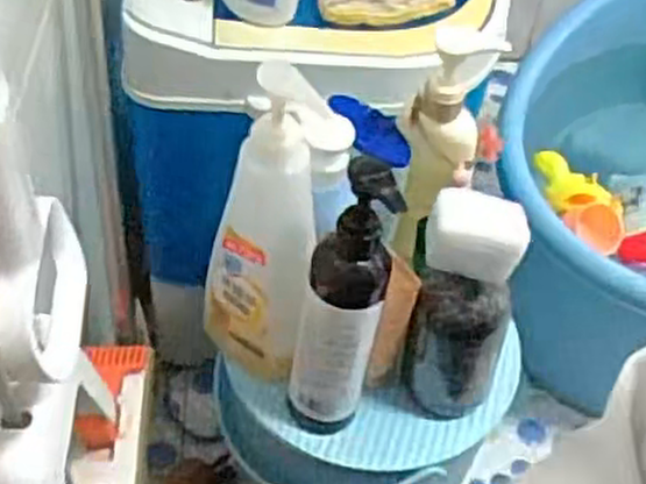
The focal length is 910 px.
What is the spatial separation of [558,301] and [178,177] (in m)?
0.419

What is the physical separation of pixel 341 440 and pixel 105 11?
0.391 meters

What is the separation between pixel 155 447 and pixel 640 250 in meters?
0.577

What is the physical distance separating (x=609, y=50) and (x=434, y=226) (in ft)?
2.157

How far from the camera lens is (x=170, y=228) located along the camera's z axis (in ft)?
3.045

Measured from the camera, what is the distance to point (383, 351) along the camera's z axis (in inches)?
28.12

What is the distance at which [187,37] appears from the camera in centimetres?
74.7

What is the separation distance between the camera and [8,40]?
2.201 feet

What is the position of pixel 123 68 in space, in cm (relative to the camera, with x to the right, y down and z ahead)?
(-16.8, -14.7, 75.8)

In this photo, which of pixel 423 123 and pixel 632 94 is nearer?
pixel 423 123

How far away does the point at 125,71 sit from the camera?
29.80 inches

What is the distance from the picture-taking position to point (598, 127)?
1.210 metres

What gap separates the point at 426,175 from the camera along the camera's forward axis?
0.727 metres

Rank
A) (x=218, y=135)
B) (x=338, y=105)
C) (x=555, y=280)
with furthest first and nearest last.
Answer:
(x=555, y=280) > (x=218, y=135) > (x=338, y=105)

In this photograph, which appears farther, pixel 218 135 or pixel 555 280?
pixel 555 280

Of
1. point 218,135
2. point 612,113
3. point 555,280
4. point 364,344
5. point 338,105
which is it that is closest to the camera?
point 364,344

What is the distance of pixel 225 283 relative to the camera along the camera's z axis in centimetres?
70.7

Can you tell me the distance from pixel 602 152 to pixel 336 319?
708 millimetres

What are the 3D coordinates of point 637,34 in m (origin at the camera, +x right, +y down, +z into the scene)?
(0.398, -0.264, 1.169)

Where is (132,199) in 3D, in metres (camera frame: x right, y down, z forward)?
(-0.190, -0.042, 0.897)

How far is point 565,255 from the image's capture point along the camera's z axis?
3.058ft

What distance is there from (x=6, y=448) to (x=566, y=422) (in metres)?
0.809
